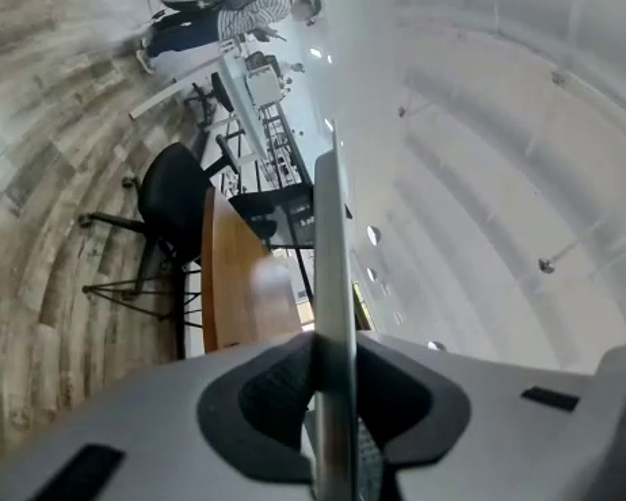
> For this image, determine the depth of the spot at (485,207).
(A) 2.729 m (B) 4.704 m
(A) 2.729 m
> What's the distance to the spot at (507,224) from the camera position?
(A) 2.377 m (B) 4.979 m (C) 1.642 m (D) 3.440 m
(A) 2.377 m
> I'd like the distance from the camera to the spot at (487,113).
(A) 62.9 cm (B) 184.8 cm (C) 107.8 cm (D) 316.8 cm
(B) 184.8 cm
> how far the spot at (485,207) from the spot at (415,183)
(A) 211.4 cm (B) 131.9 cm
(A) 211.4 cm
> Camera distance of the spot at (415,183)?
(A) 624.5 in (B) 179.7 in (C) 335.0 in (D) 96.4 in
(B) 179.7 in
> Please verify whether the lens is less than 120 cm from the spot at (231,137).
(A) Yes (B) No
(B) No
